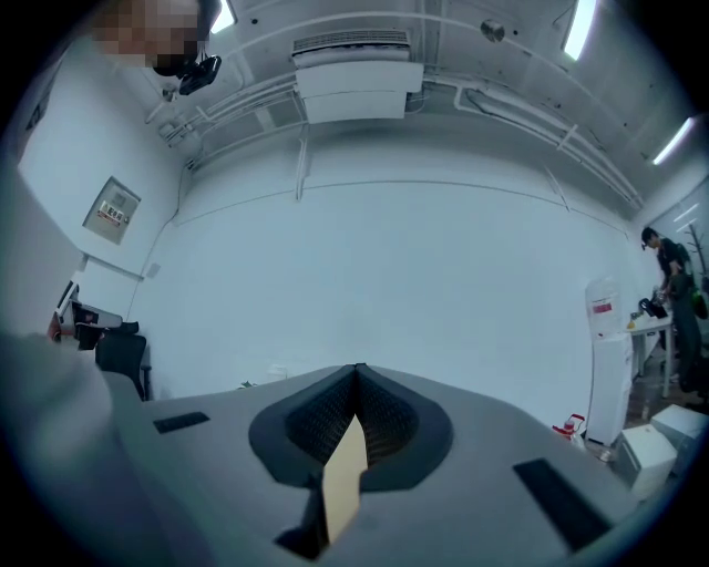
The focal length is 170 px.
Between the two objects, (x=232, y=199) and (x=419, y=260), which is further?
(x=232, y=199)

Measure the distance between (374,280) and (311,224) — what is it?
0.556 meters

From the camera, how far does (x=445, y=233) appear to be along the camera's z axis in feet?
3.041

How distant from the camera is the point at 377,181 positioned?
1.099 meters

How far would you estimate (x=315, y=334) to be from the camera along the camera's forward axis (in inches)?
32.55

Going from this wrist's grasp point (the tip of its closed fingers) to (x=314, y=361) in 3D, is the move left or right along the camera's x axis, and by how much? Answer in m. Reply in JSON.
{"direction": "left", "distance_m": 0.207}

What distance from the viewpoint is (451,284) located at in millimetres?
834

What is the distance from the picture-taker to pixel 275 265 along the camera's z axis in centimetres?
96.9

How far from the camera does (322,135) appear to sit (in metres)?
1.377

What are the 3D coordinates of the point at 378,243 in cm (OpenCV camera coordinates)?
(12.6, -23.2, 94.5)

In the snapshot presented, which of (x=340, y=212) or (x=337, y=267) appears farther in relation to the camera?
(x=340, y=212)

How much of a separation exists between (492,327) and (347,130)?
2102 millimetres

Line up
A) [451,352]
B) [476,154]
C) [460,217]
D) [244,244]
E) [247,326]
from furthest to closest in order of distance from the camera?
[476,154], [244,244], [460,217], [247,326], [451,352]

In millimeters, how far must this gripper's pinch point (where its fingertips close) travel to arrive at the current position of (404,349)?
752

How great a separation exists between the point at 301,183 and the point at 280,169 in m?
0.359

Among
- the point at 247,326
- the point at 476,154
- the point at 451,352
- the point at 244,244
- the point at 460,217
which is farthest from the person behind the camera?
the point at 476,154

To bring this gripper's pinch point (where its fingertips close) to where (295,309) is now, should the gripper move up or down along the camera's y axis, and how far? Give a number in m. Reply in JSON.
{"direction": "down", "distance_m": 0.090}

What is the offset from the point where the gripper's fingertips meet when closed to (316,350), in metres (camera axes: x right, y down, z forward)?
(-0.197, 0.288, 0.697)

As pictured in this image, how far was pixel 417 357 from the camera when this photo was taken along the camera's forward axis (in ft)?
2.456

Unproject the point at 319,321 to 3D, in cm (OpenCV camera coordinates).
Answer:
(-19.1, 19.9, 84.5)

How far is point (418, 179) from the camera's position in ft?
3.524

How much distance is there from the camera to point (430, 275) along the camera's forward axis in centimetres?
86.0

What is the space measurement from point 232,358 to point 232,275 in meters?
0.541

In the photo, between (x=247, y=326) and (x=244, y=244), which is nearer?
(x=247, y=326)

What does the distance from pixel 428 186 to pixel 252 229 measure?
1312mm

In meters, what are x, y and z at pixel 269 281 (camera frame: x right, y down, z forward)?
(-0.521, -0.009, 0.941)

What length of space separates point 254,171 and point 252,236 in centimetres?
83.8
